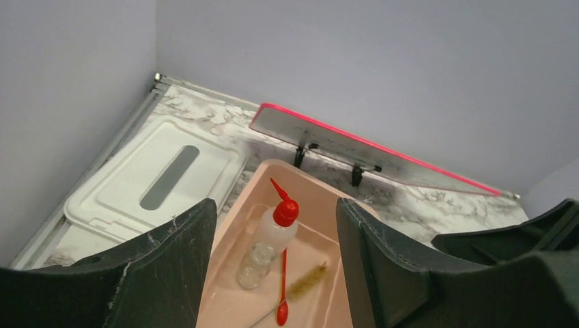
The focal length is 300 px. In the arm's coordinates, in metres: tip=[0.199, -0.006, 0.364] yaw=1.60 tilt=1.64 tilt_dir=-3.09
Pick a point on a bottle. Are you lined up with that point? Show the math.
Bottle: pixel (254, 269)
Going straight down, the gripper lands: below the image
Offset right in the image: about 0.053 m
Offset up in the image: about 0.101 m
Image right, in the arm's axes = (cos(yaw), sin(yaw)) = (cos(1.60), sin(1.60)) = (-0.029, 1.000)
Image up, in the arm's axes = (-sin(yaw), cos(yaw)) = (-1.000, -0.029)
Move = offset right * image right + offset up * image up = 0.053 * (-0.029, 1.000) + 0.101 * (-1.000, -0.029) = (-0.103, 0.050) m
Target = tip + move = (0.199, -0.006) + (-0.103, 0.050) = (0.096, 0.044) m
Length of the move = sqrt((-0.103)^2 + 0.050^2) = 0.114 m
Lined up (within 0.02 m)? 0.114 >= 0.02, so no
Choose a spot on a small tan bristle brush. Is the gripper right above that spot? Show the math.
Small tan bristle brush: pixel (312, 278)
Going straight down, the gripper lands: below the image
Offset right in the image: about 0.169 m
Offset up in the image: about 0.128 m
Image right, in the arm's axes = (cos(yaw), sin(yaw)) = (cos(1.60), sin(1.60)) = (-0.029, 1.000)
Image up, in the arm's axes = (-sin(yaw), cos(yaw)) = (-1.000, -0.029)
Move = offset right * image right + offset up * image up = 0.169 * (-0.029, 1.000) + 0.128 * (-1.000, -0.029) = (-0.133, 0.165) m
Target = tip + move = (0.199, -0.006) + (-0.133, 0.165) = (0.066, 0.159) m
Length of the move = sqrt((-0.133)^2 + 0.165^2) = 0.212 m
Lined up (within 0.02 m)? 0.212 >= 0.02, so no
